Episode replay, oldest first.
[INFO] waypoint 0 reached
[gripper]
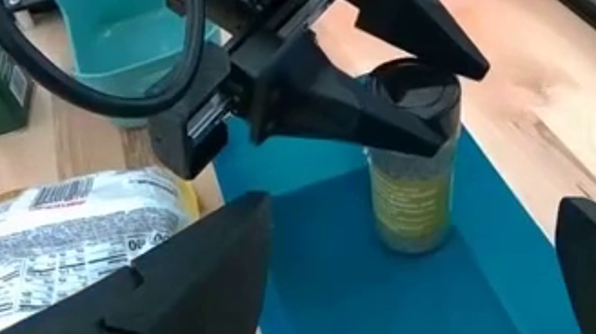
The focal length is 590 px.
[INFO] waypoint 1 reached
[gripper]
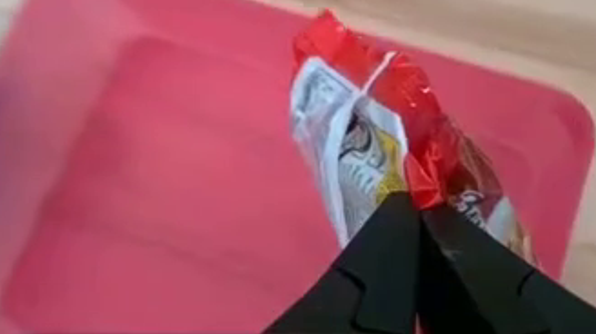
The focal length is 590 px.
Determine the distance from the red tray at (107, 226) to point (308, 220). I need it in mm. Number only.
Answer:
104
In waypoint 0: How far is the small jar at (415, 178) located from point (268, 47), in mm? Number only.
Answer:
100
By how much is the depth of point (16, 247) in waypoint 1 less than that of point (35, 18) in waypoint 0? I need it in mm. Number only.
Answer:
222
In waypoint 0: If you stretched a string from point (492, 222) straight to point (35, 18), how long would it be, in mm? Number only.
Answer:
447
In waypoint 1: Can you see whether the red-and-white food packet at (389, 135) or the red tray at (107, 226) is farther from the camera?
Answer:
red tray
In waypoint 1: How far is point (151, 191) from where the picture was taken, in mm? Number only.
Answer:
318
